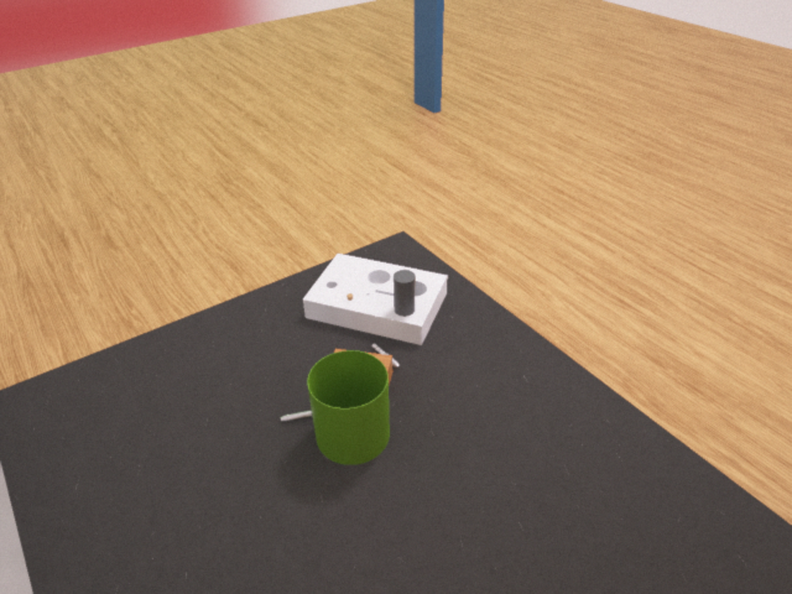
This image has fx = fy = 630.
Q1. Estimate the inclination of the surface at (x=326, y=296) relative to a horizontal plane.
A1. 0 degrees

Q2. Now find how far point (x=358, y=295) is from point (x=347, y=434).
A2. 29.0 cm

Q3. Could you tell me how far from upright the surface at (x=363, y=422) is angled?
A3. 0 degrees

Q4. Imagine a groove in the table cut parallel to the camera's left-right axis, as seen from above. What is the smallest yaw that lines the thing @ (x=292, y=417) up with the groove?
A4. 14 degrees

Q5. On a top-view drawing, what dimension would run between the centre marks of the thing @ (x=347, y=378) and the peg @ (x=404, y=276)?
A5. 21.6 cm

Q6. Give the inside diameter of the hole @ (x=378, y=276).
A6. 3.8 cm

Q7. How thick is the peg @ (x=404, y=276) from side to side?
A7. 3.2 cm

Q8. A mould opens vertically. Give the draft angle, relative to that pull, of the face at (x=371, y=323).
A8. 0 degrees

